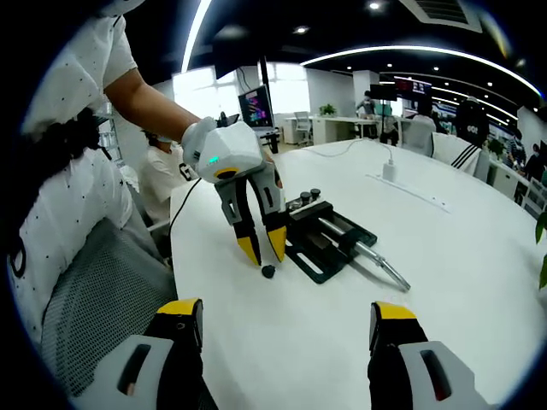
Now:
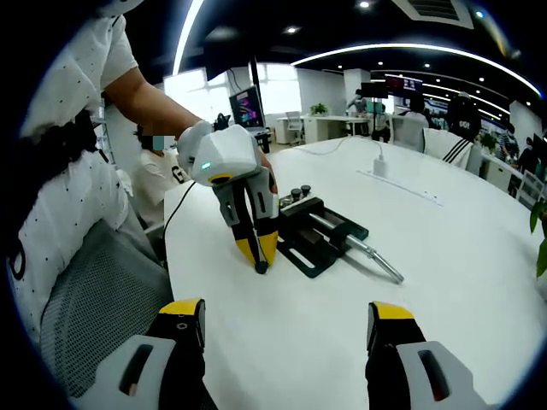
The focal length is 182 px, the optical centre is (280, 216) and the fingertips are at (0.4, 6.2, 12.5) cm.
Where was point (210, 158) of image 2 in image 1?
[217, 151]
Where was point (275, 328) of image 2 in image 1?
[279, 333]
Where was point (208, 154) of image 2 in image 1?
[215, 147]
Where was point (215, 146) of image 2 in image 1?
[222, 140]
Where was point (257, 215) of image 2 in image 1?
[265, 211]
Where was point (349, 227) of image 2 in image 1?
[358, 233]
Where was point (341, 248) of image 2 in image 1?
[349, 254]
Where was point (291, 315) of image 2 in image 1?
[296, 321]
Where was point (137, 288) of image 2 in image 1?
[141, 288]
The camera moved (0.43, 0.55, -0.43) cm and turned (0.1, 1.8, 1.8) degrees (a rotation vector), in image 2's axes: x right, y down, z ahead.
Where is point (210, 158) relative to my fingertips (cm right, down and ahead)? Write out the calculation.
Match in image 1: (217, 151)
Lens distortion: small
With the camera's turn undone = (217, 151) rotated by (-0.1, -1.8, -1.8) degrees = (209, 153)
Shift in y = 153 − 158 = -5 px, too small to triangulate
Estimated depth ≈ 17.2 cm
Right of the camera ≈ -7.3 cm
Down from the camera ≈ -6.1 cm
Offset = (right, down, depth) − fingertips = (-7.3, -6.1, 17.2) − (0.4, 6.2, 12.5) = (-7.7, -12.3, 4.7) cm
Is that point where the fingertips would close? no
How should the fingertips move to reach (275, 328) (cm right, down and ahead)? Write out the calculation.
Match in image 1: (279, 333)
Lens distortion: too large to triangulate
Estimated depth ≈ 17.6 cm
Right of the camera ≈ -0.6 cm
Down from the camera ≈ 12.5 cm
Offset = (right, down, depth) − fingertips = (-0.6, 12.5, 17.6) − (0.4, 6.2, 12.5) = (-1.0, 6.3, 5.1) cm
Is that point where the fingertips would close? no
